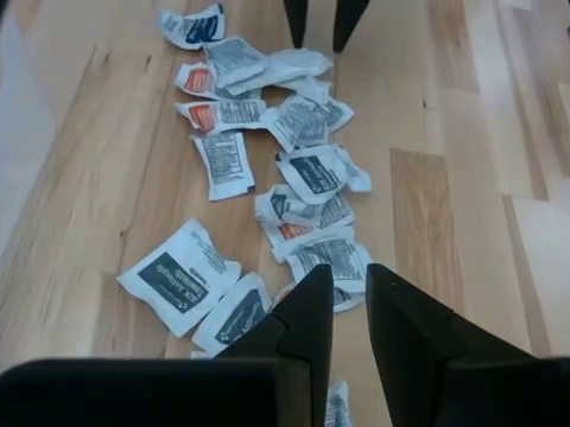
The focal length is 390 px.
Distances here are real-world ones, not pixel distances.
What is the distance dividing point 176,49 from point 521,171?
285mm

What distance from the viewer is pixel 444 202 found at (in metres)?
0.27

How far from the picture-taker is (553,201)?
286mm

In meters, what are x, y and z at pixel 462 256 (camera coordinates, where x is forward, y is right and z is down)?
(0.253, 0.122, 0.030)

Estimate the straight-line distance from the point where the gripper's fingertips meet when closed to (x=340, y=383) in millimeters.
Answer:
123

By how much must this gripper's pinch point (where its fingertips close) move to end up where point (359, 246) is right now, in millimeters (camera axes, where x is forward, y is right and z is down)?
(129, 28, 0)

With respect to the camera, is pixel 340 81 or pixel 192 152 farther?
pixel 340 81

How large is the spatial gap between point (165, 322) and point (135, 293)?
0.02 metres

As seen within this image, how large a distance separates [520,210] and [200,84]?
255 mm

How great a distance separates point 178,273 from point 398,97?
0.711 feet

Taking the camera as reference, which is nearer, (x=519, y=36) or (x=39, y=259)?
(x=39, y=259)

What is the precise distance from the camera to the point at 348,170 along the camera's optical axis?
0.26 m

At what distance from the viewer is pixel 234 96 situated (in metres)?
0.28

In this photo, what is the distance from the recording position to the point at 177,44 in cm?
29.1

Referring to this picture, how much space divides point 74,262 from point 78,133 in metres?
0.09

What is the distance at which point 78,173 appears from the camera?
0.24 m

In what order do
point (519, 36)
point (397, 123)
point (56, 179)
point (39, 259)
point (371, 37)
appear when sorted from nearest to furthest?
point (39, 259), point (56, 179), point (397, 123), point (371, 37), point (519, 36)

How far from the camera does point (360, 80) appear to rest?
309 mm

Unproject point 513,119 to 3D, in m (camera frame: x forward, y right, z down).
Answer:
(0.318, 0.199, -0.082)

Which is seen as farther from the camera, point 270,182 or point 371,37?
point 371,37

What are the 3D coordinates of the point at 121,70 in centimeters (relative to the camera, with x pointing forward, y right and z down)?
(27.8, -11.3, -10.0)

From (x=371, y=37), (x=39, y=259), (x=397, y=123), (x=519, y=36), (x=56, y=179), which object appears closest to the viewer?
(x=39, y=259)

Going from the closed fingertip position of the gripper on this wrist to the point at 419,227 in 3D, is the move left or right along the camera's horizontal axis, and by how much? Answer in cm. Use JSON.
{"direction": "right", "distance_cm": 7.4}

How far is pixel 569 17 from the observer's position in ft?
1.31

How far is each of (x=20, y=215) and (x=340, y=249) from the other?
182 millimetres

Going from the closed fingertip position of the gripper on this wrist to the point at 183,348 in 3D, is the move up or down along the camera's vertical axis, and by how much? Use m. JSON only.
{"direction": "down", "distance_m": 0.051}

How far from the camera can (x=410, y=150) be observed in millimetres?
286
